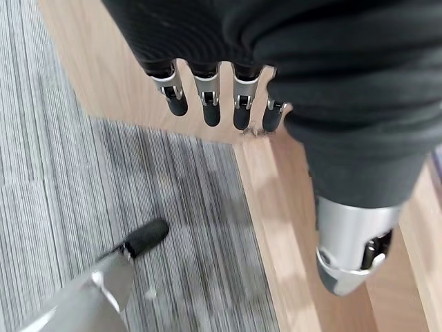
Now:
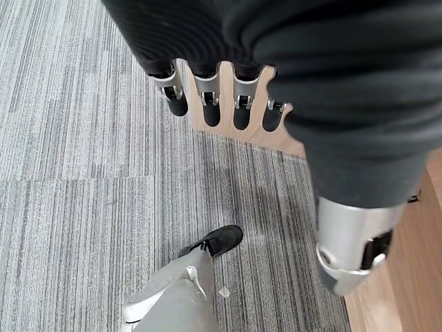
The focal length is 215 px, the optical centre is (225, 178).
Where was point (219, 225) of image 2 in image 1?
[138, 224]
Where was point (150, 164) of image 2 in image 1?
[35, 165]
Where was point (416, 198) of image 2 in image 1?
hidden
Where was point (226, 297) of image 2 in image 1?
[154, 298]
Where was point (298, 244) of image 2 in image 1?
[222, 228]
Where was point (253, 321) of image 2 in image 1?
[184, 311]
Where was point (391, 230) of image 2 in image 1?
on the gripper
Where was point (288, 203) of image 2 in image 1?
[210, 189]
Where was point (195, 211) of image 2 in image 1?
[106, 214]
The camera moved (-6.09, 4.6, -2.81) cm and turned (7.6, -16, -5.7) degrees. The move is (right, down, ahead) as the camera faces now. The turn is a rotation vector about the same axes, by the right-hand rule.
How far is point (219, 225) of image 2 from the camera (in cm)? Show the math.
In image 1: (138, 224)
Lens distortion: small
Corrected for the turn = (138, 224) rotated by (-7.6, 16, 5.7) degrees = (195, 245)
Disparity in x = 195 - 219 = -24 px
Pixels from centre = 195 - 225 = -30 px
Depth = (focal length × move right - pixels from centre × move ahead) / disparity = (215 × (-6.09) - (-30) × (-2.81)) / (-24) = (-1309.35 - 84.3) / (-24) = -1393.65 / (-24) = 58.1 cm
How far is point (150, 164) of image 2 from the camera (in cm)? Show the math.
In image 1: (35, 165)
Lens distortion: small
Corrected for the turn = (35, 165) rotated by (-7.6, 16, 5.7) degrees = (123, 181)
Disparity in x = 123 - 150 = -27 px
Pixels from centre = 123 - 225 = -102 px
Depth = (focal length × move right - pixels from centre × move ahead) / disparity = (215 × (-6.09) - (-102) × (-2.81)) / (-27) = (-1309.35 - 286.62) / (-27) = -1595.97 / (-27) = 59.1 cm
